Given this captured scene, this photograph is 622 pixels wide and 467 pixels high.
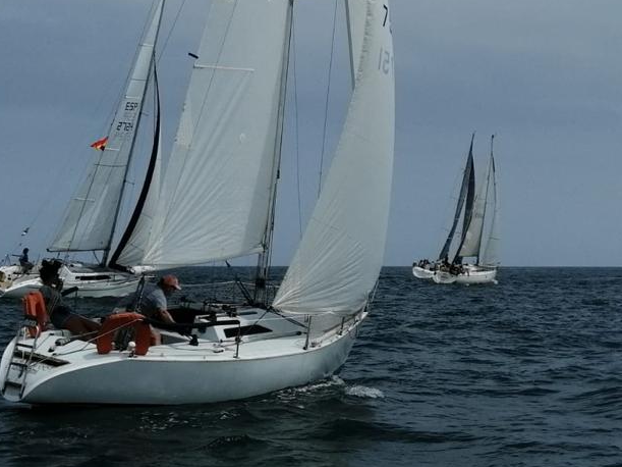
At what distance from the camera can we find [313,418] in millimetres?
13758

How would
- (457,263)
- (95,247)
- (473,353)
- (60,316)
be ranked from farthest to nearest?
1. (457,263)
2. (95,247)
3. (473,353)
4. (60,316)

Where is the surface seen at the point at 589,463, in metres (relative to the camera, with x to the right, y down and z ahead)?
(3.29, 2.72, 11.86)

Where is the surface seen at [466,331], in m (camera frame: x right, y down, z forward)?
(4.70, 2.98, 29.84)

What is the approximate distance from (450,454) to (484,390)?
5.70 metres

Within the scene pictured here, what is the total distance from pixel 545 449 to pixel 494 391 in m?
4.99

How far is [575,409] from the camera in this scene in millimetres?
15836

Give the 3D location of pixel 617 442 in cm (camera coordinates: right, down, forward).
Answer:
(403, 275, 1323)

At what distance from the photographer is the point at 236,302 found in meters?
17.0

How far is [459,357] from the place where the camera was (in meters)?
22.7

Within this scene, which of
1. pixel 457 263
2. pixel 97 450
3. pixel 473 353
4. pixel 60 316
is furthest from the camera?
pixel 457 263

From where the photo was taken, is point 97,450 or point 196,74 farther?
point 196,74

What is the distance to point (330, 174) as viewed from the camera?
1512 cm

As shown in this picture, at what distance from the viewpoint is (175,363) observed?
1274cm

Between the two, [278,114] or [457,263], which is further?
[457,263]

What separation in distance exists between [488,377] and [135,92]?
23.8 meters

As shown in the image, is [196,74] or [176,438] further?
[196,74]

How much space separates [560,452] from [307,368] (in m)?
4.31

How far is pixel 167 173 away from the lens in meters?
15.5

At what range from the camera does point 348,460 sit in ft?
38.0

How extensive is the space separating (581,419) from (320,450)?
4.94 metres

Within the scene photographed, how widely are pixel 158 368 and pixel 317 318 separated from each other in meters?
4.21

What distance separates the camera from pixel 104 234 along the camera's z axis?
132ft
